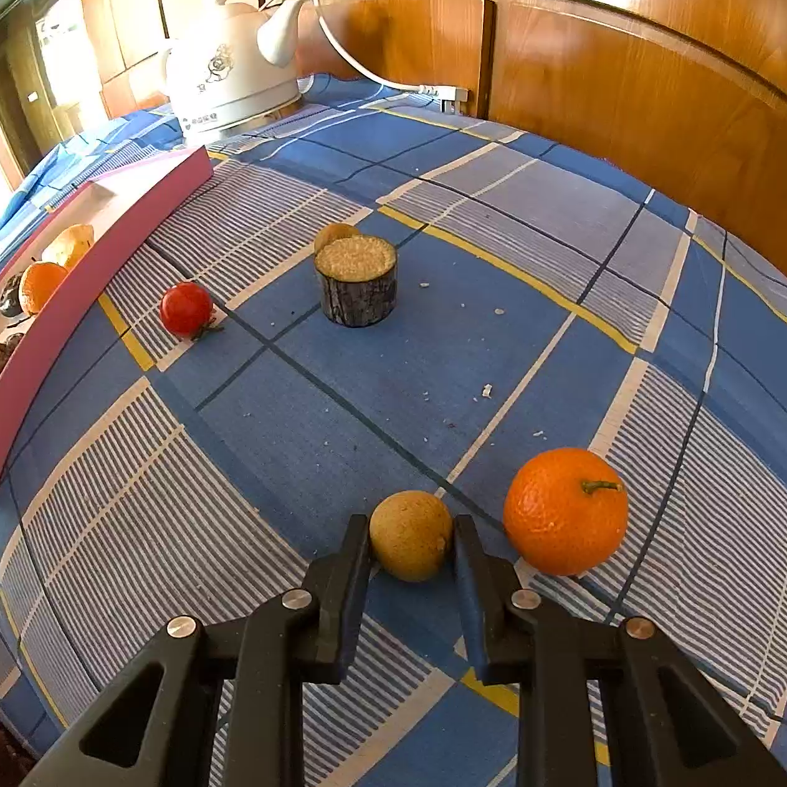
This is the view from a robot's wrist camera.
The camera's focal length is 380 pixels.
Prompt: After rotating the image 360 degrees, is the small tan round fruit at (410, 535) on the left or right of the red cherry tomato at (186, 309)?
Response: right

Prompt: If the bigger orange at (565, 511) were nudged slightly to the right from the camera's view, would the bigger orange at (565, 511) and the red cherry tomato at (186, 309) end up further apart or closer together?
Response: further apart

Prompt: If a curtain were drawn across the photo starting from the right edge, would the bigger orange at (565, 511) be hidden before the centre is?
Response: yes

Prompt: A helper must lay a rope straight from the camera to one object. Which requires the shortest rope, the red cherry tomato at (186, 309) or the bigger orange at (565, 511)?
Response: the bigger orange

